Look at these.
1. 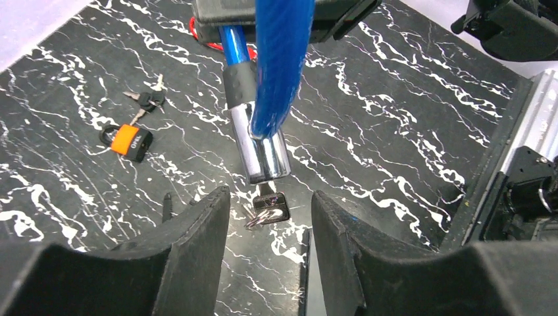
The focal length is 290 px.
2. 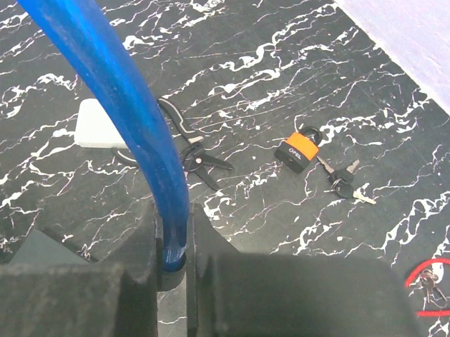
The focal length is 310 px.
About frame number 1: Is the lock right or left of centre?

Left.

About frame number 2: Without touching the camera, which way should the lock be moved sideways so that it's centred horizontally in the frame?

Left.

